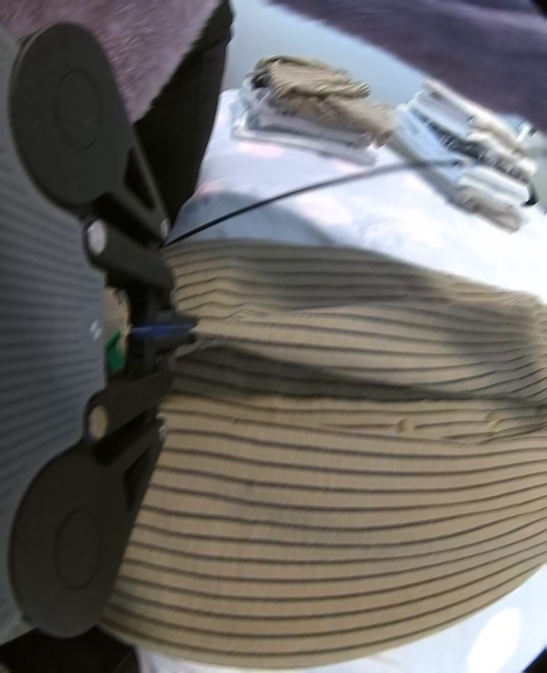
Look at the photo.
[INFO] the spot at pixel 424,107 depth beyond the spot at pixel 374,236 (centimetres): 11.0
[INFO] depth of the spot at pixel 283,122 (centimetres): 41.5
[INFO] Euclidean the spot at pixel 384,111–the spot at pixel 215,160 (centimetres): 31.4
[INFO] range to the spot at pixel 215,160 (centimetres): 36.4
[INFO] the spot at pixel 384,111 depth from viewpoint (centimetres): 40.8
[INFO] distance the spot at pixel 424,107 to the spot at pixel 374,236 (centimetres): 41.3
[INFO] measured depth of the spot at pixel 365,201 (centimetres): 38.6
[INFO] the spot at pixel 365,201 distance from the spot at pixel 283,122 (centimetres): 19.0
